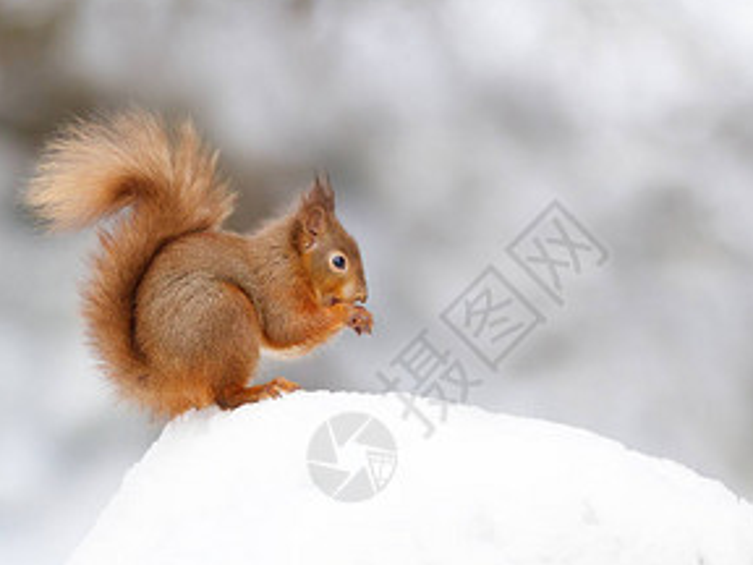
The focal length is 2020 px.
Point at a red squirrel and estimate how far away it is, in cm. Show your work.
Position in the image: (192, 265)
Edges: (45, 150), (307, 351)
Apparent span = sqrt((307 - 45)^2 + (351 - 150)^2) = 330 px
Actual span: about 21.4 cm
Distance = focal length * actual span / apparent span = 2020 * 21.4 / 330 = 131.0 cm
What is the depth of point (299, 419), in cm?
120.5
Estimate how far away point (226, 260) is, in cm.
130.4
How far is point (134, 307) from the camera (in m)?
1.304
